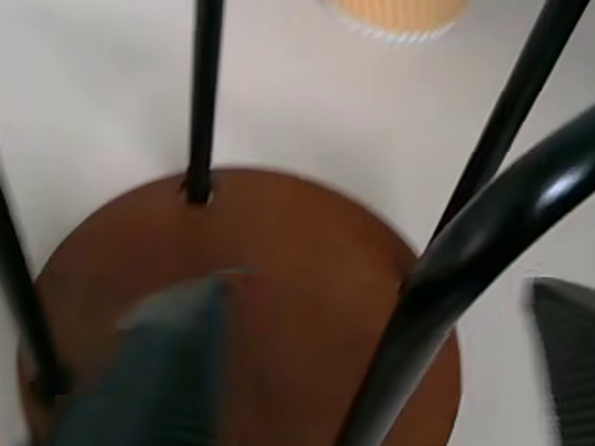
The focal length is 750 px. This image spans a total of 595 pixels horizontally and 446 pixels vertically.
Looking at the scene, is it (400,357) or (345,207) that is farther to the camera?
(345,207)

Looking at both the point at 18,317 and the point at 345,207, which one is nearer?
the point at 18,317

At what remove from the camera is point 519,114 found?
0.142 meters

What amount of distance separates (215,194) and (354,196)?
43mm

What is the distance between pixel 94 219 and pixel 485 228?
5.75 inches

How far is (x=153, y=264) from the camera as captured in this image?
192 mm

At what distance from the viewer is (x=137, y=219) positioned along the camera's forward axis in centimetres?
20.0

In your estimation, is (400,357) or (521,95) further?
(521,95)

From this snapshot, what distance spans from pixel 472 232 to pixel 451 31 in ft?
0.716

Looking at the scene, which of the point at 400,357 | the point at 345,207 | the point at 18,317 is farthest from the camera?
the point at 345,207

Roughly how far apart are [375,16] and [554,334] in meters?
0.184

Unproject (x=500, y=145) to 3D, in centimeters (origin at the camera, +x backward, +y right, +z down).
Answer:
(-14.8, 4.0, -1.5)

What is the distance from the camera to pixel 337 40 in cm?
26.3

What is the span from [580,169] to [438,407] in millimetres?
122

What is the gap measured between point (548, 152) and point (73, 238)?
0.149 metres

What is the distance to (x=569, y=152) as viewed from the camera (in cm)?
6.9

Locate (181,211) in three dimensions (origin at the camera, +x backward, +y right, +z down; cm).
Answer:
(-20.3, -3.1, -0.3)

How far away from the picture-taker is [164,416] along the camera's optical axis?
0.241 ft

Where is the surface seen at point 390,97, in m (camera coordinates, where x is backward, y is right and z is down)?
(-0.251, 0.031, -0.042)

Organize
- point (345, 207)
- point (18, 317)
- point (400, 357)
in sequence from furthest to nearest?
point (345, 207), point (18, 317), point (400, 357)

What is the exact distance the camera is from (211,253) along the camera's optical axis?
196mm

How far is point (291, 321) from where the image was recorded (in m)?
0.188

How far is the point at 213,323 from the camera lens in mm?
96
